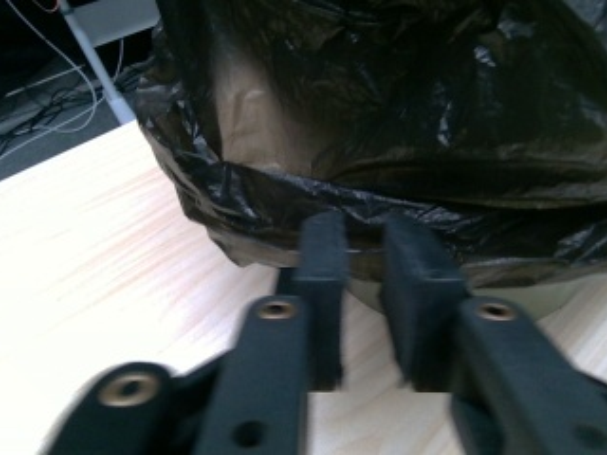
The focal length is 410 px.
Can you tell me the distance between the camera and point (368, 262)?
116 mm

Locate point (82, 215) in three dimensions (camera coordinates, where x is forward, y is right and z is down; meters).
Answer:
(0.318, -0.165, -0.009)

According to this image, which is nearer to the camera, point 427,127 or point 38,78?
point 427,127

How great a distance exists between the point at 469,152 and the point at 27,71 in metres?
2.30

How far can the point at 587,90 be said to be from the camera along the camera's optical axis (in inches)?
3.83

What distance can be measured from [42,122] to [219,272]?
2016 mm

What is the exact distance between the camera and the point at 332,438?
0.18m

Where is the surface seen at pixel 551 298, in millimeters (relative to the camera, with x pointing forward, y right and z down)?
(192, 120, 35)

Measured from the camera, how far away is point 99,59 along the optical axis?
5.702 feet

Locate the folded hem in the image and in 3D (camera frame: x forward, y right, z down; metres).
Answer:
[239, 194], at (0.120, -0.018, -0.009)

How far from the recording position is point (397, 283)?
86mm

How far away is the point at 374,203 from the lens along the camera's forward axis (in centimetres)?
10.7

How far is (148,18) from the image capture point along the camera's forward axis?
5.937 ft

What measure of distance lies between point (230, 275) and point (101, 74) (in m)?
1.83

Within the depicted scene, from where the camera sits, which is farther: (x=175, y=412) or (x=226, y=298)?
(x=226, y=298)

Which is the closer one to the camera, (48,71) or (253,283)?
(253,283)

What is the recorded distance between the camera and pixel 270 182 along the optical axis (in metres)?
0.12
